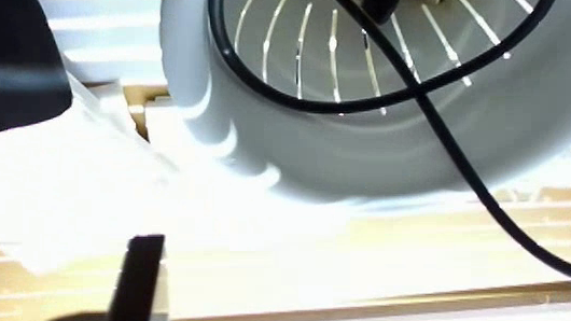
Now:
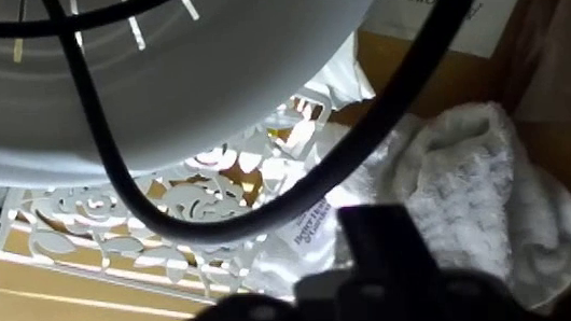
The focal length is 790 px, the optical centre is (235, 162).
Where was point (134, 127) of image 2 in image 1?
[488, 158]
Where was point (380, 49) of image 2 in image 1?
out of view
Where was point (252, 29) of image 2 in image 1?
[559, 76]
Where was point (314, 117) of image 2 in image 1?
out of view
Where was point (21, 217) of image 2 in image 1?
hidden
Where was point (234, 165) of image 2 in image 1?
hidden
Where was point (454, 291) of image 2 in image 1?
on the gripper
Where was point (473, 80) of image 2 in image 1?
out of view
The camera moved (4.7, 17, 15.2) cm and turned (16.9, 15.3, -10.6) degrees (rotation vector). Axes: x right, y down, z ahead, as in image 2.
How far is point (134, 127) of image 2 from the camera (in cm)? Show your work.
In image 1: (488, 158)
Lens distortion: small
With the camera's turn undone = (488, 158) rotated by (-16.9, -15.3, 10.6) degrees = (250, 420)
Shift in y = 420 - 127 = 293 px
Pixels from centre = 420 - 162 = 258 px
Depth = (focal length · move down - pixels from centre · move ahead) / shift = (790 · 17 - 258 · 15.2) / 293 = (13430 - 3921.6) / 293 = 9508.4 / 293 = 32.5 cm
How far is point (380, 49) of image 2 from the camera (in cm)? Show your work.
In image 1: out of view, so can't triangulate
Depth by eye ≈ 46.5 cm
